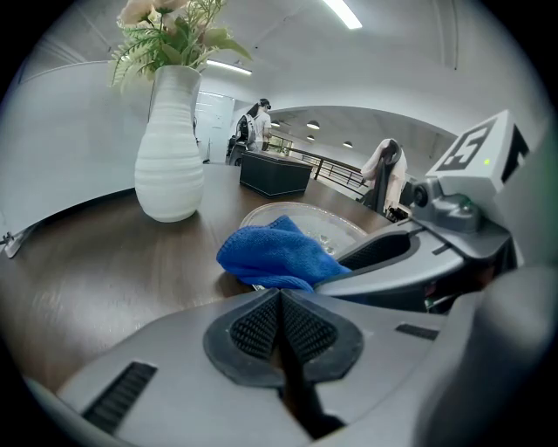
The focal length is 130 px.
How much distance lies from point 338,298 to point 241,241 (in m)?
0.08

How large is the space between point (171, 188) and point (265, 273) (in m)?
0.15

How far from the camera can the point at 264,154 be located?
1.003ft

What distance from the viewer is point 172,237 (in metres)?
0.14

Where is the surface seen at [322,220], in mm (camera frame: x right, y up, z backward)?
(95, 6, -275)

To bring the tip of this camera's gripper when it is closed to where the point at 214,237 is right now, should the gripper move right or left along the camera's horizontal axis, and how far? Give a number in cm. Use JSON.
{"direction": "left", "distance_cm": 9.4}

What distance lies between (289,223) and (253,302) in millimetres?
79

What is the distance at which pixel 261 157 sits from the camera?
0.30 meters

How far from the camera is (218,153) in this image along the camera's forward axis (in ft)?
13.39

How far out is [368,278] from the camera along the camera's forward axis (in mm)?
70

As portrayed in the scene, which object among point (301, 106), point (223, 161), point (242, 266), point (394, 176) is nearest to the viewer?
point (242, 266)

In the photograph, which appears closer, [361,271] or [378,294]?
[378,294]

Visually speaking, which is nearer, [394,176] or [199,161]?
[199,161]

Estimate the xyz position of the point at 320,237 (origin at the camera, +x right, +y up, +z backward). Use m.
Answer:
(0.073, -0.024, -0.219)

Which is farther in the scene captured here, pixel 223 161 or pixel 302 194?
pixel 223 161

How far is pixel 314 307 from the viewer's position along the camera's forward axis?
0.233ft

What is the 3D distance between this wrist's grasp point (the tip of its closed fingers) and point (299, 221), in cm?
15.0

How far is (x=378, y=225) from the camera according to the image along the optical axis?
0.39 meters

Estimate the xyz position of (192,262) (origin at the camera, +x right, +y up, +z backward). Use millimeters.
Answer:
(-93, -43, -126)

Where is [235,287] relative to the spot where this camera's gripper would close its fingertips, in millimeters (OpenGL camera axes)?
(-49, -10, -8)

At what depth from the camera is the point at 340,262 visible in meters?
0.11

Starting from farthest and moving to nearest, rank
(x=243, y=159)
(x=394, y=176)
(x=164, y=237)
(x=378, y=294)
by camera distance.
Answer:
1. (x=394, y=176)
2. (x=243, y=159)
3. (x=164, y=237)
4. (x=378, y=294)

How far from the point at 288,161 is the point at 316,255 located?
0.28 metres

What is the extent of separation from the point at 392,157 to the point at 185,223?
976 mm

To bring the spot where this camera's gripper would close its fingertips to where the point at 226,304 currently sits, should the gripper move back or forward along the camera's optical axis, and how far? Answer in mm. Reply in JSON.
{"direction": "back", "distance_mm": 34}

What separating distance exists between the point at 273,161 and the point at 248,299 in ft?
0.92

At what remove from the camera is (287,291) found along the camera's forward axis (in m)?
0.10
